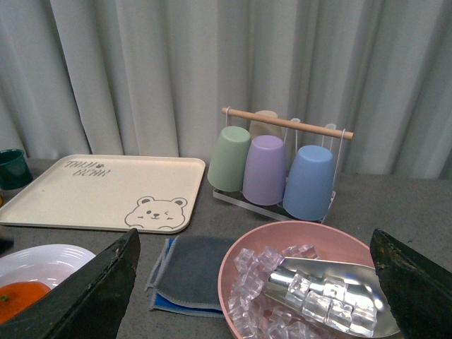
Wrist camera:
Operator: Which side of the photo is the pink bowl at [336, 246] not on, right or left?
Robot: left
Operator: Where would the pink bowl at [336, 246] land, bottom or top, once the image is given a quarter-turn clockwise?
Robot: bottom
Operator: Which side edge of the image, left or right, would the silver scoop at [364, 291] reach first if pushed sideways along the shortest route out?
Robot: right
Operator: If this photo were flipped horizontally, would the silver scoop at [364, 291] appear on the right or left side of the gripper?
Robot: left
